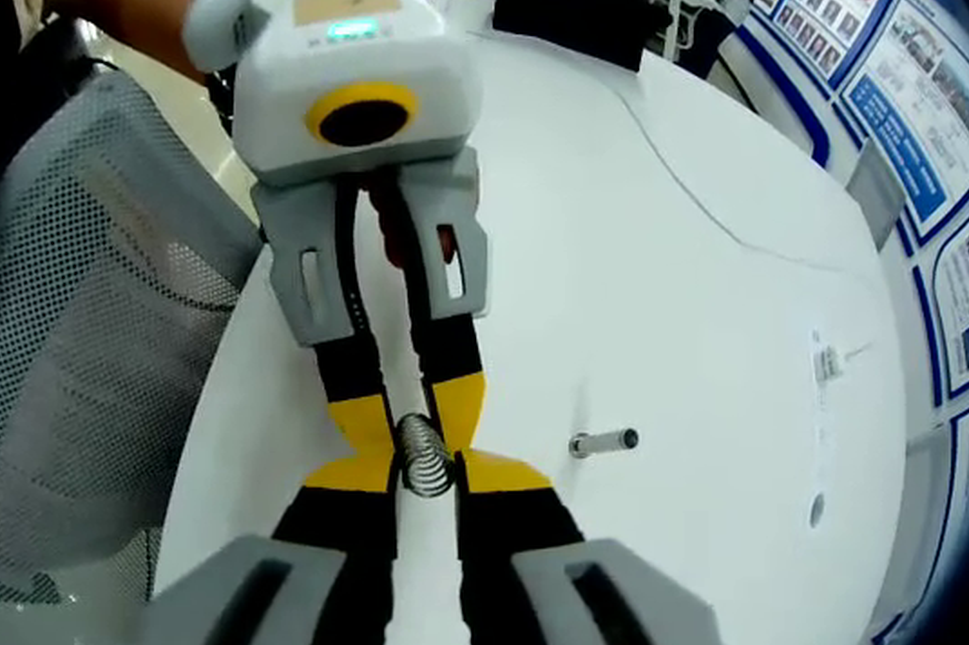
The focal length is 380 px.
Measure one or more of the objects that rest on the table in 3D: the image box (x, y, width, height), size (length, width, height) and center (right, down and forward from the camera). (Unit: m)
- metal cylinder: [569, 429, 70, 29]; [0.015, 0.012, 0.058]; [0.067, 0.071, 0.209] m

